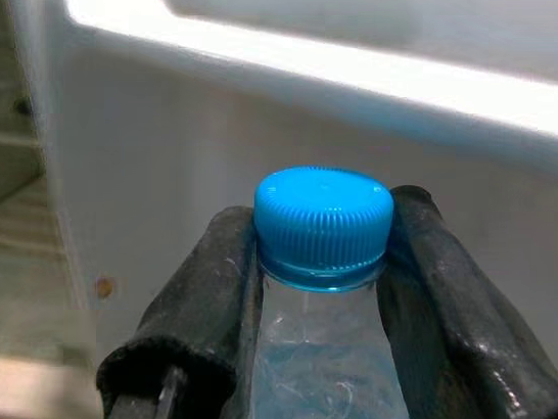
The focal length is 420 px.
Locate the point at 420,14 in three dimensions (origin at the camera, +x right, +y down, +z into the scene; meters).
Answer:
(0.043, -0.060, 0.121)

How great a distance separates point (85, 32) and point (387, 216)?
0.13 metres

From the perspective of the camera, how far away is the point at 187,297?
0.206 ft

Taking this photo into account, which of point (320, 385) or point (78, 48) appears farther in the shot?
point (78, 48)

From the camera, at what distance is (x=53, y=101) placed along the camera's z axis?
0.17 metres

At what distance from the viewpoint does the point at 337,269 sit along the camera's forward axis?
76 mm

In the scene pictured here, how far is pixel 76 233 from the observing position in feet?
0.68

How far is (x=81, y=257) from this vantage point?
215mm

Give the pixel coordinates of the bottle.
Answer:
(323, 359)

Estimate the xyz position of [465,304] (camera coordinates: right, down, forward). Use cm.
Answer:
(2.7, 1.4, 6.0)

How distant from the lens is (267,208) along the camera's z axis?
0.261ft

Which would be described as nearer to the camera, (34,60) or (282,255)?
(282,255)

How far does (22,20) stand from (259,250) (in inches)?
5.16

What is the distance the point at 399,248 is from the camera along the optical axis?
2.97 inches

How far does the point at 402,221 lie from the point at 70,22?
0.13 meters

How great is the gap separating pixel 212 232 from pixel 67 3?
118 millimetres

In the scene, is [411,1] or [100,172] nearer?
[411,1]

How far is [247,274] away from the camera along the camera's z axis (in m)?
0.07
